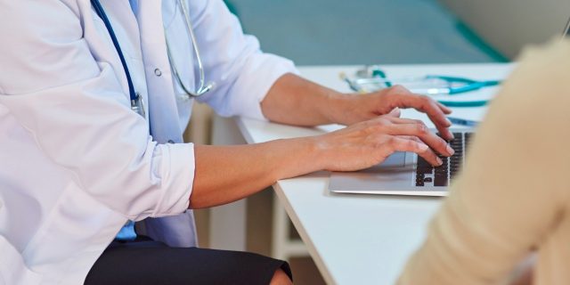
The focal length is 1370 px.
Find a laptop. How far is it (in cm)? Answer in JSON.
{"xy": [405, 173], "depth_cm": 187.9}
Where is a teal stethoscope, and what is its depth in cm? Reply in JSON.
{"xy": [420, 85], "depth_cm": 235.4}
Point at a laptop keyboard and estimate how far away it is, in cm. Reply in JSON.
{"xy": [445, 167], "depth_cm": 188.2}
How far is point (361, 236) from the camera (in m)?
1.699
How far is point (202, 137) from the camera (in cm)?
268.2
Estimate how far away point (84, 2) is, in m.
1.847
